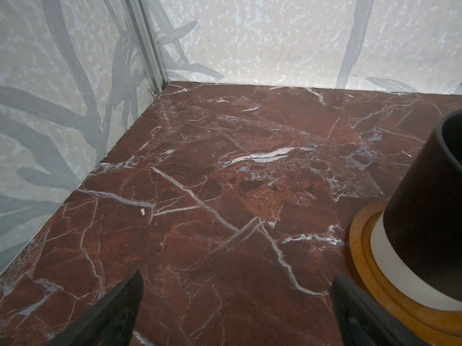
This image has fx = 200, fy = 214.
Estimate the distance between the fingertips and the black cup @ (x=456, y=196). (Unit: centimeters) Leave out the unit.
11
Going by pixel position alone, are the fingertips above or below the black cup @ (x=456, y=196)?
below
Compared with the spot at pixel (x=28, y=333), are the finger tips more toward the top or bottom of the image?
top
